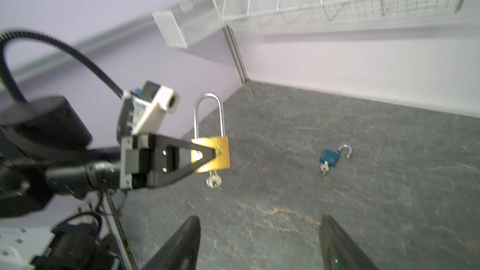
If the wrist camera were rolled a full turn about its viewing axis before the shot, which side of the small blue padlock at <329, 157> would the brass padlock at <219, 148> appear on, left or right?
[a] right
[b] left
[b]

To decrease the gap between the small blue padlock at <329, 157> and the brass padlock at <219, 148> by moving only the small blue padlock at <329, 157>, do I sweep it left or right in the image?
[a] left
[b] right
[a]

